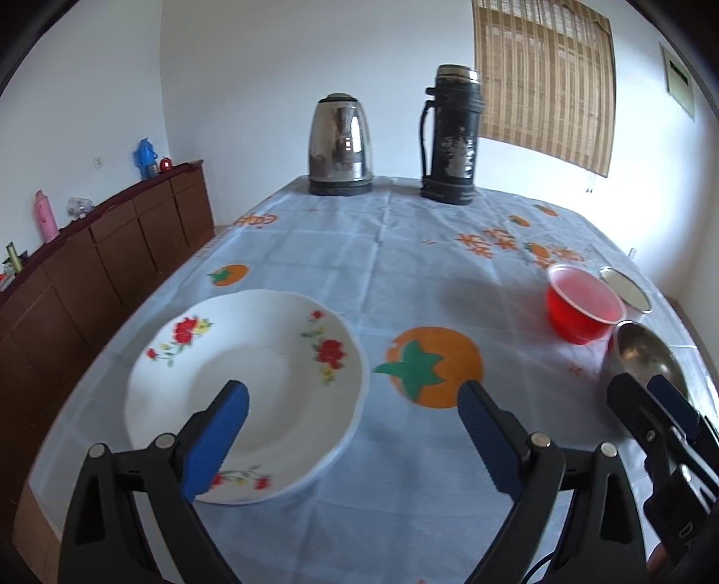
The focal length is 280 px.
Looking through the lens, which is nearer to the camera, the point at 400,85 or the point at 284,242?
the point at 284,242

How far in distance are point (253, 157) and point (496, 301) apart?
2.169m

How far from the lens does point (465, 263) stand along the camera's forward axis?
0.358 meters

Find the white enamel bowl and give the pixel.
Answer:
[625,288]

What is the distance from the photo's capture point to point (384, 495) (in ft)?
0.473

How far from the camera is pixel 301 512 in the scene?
135 mm

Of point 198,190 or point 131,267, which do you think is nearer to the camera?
point 131,267

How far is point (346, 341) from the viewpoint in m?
0.193

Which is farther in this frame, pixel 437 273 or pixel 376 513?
pixel 437 273

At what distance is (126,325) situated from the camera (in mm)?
264

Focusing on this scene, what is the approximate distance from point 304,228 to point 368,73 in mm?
1640

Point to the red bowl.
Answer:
(582, 310)

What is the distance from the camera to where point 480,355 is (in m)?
0.233

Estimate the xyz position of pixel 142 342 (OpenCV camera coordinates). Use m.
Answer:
(-0.236, 0.040, 0.243)

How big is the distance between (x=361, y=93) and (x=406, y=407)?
1921 mm

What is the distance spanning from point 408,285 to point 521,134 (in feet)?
6.202

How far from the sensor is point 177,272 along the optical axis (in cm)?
35.4

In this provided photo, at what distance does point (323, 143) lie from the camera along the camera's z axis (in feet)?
1.774

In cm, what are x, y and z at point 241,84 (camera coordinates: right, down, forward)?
(-83.0, -169.4, 144.5)
